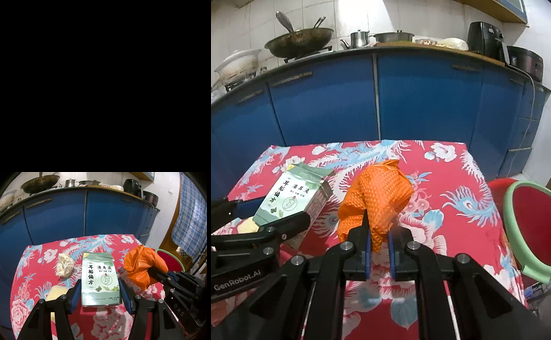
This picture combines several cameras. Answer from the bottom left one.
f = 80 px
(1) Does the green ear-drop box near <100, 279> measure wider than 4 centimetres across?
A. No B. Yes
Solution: B. Yes
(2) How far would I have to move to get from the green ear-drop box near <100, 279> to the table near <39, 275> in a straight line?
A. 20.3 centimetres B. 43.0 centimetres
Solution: A. 20.3 centimetres
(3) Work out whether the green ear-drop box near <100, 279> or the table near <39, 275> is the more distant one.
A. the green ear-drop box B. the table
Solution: B. the table
